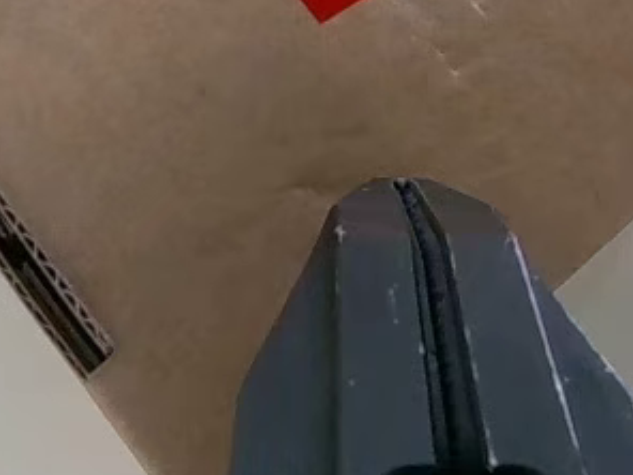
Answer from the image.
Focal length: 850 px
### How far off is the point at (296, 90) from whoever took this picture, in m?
0.106m

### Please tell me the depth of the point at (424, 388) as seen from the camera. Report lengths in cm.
6.2cm

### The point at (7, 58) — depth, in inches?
4.0in

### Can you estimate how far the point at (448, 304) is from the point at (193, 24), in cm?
5.6cm

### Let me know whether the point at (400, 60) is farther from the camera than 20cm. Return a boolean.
False

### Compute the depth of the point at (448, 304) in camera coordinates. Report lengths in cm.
7.0cm

